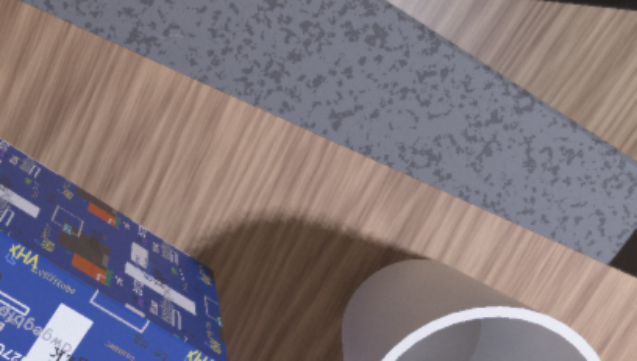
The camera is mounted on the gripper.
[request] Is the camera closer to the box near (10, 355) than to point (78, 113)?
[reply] Yes
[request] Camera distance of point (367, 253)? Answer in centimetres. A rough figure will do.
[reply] The depth is 33 centimetres.
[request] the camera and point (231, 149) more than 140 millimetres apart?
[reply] Yes
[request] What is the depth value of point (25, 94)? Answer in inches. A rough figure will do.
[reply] Looks like 12 inches.
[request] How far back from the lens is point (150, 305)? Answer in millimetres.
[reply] Close to 244 millimetres.
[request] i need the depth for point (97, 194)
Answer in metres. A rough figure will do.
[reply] Approximately 0.30 metres.
